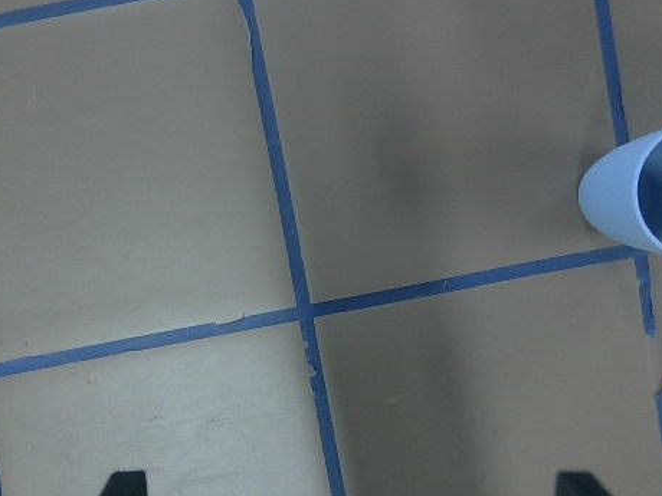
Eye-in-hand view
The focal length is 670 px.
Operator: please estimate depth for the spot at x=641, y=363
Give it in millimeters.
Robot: 493
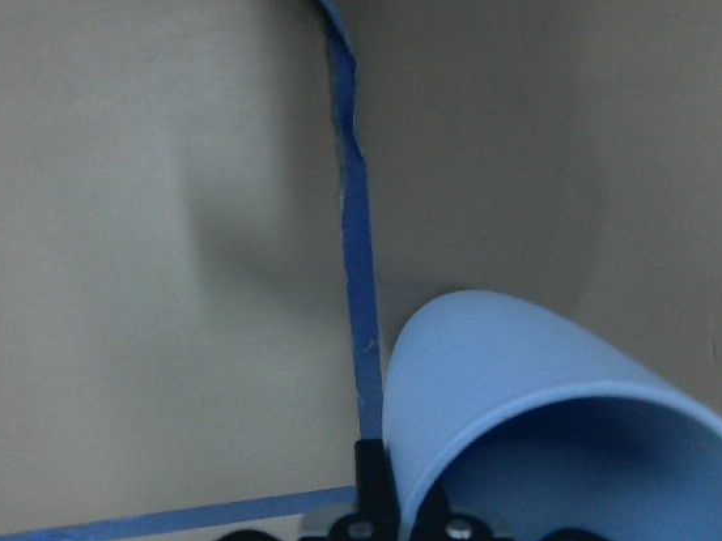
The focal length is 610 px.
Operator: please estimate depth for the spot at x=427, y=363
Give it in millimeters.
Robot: 175
